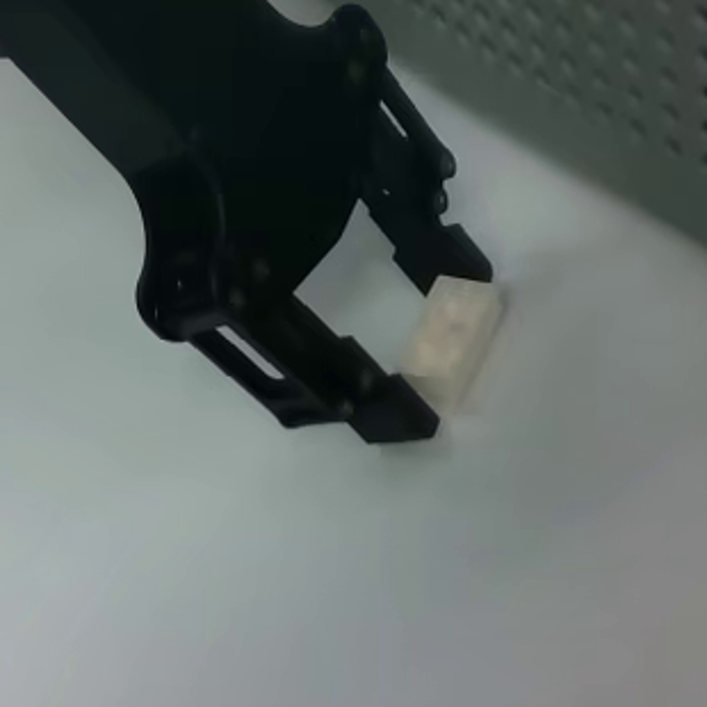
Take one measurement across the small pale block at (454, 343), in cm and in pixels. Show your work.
Real span ≈ 1.9 cm
Endpoints: (415, 327), (487, 358)
Span in the image = √((487 − 415)² + (358 − 327)²) = 78 px
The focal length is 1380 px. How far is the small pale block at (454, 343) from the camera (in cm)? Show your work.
Distance = focal length × real span / span in the image = 1380 × 1.9 / 78 = 33.6 cm
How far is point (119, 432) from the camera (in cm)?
36.6
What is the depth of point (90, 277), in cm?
40.8
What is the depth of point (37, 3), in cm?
24.4
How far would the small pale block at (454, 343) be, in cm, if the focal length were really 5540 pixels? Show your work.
Distance = focal length × real span / span in the image = 5540 × 1.9 / 78 = 134.9 cm
